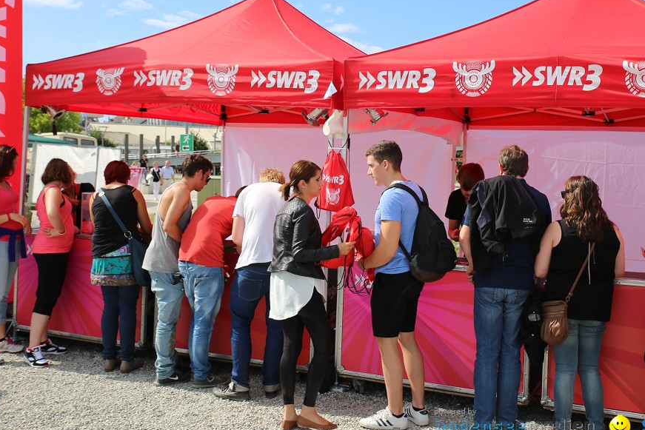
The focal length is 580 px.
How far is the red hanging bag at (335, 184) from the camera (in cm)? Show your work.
Endpoints: (339, 152), (328, 211)
Real span: about 38.0 cm
Span in pixels = sqrt((339 - 328)^2 + (211 - 152)^2) = 60 px
Depth = focal length * real span / span in pixels = 580 * 38.0 / 60 = 367.3 cm
